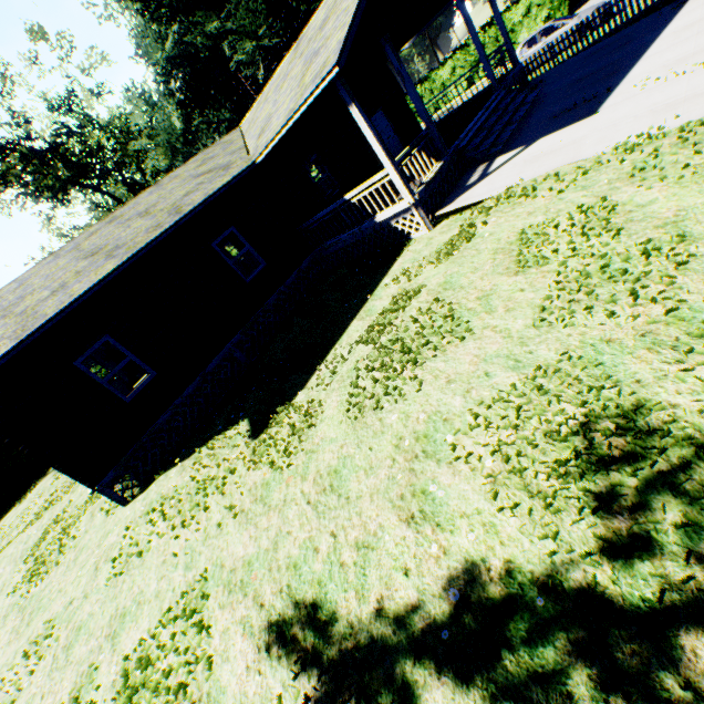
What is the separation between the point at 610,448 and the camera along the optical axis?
9.92ft

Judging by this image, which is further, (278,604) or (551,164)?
(551,164)

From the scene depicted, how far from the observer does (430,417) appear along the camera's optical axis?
4.53 meters

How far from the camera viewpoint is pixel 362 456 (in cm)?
480

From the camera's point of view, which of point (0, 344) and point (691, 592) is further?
point (0, 344)

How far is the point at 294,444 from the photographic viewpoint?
6.06 meters

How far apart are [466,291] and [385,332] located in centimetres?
165

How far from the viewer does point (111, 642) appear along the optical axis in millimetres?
5354

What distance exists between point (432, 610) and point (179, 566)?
449 centimetres

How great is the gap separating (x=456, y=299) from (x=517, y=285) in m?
1.03

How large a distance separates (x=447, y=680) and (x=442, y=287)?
18.2ft

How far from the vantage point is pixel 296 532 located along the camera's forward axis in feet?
14.9

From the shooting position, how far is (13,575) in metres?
11.7

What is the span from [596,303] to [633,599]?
302 centimetres

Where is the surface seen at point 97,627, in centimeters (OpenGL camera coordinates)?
(-421, -456, -587)

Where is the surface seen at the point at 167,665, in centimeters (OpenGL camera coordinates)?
(-220, -375, -423)

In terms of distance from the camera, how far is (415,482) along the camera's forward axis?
13.2 feet

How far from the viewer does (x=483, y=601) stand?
2.86 meters

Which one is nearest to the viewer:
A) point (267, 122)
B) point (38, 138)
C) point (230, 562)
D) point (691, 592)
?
point (691, 592)

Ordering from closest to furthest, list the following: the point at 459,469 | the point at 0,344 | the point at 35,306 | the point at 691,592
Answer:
the point at 691,592 → the point at 459,469 → the point at 0,344 → the point at 35,306

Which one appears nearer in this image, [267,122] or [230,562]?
[230,562]

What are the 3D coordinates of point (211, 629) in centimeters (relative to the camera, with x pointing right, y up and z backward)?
(-169, -336, -428)

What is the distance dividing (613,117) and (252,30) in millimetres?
53583
